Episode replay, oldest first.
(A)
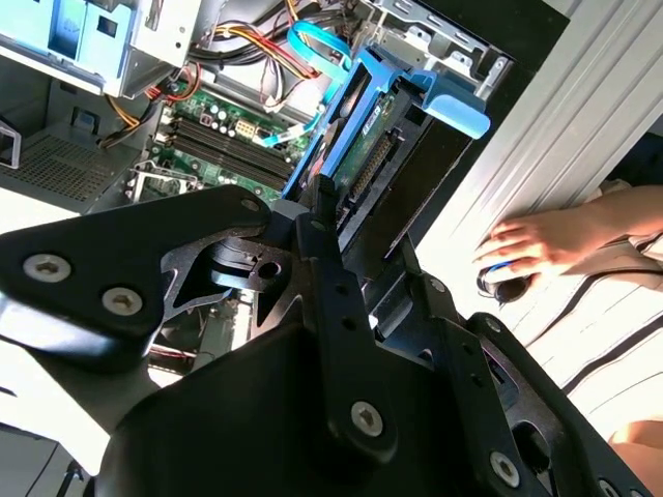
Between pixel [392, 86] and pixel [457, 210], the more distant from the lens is pixel [457, 210].
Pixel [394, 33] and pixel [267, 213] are 223 mm apart.
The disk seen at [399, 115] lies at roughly 131 mm from the camera.
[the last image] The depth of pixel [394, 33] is 281 mm.
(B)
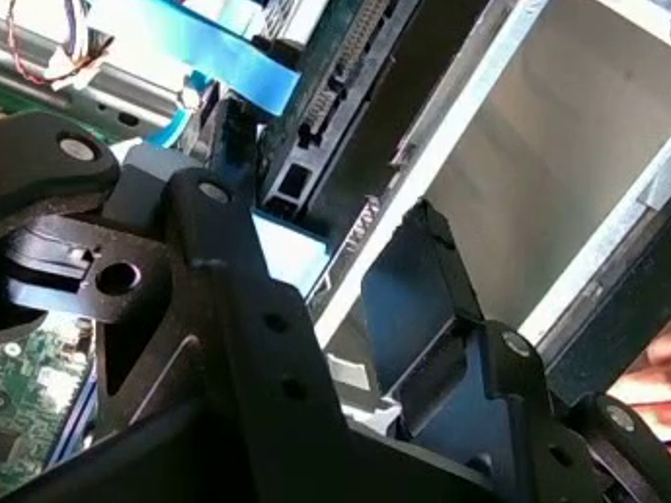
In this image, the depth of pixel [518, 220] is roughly 248 mm.
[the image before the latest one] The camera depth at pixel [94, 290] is 67 mm.
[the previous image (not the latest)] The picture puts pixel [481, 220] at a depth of 544 mm.
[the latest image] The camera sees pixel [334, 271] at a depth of 190 mm.
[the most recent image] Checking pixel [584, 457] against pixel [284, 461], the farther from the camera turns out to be pixel [584, 457].
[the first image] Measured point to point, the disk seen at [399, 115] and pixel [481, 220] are 450 mm apart.
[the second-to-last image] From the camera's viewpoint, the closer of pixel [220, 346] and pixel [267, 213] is pixel [267, 213].
